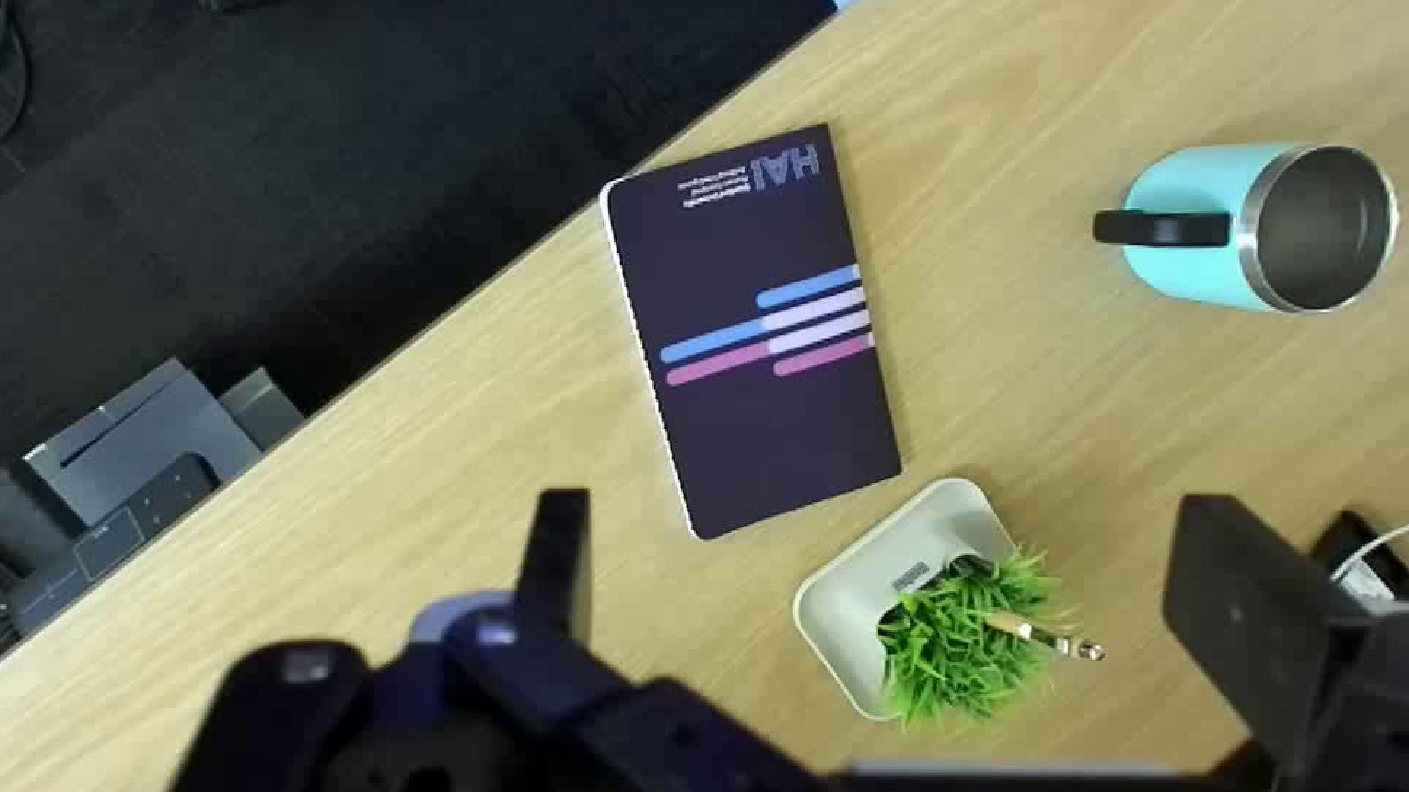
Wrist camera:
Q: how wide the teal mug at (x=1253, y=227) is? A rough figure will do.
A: 9cm
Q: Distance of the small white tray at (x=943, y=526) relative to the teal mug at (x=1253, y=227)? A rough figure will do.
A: 24cm
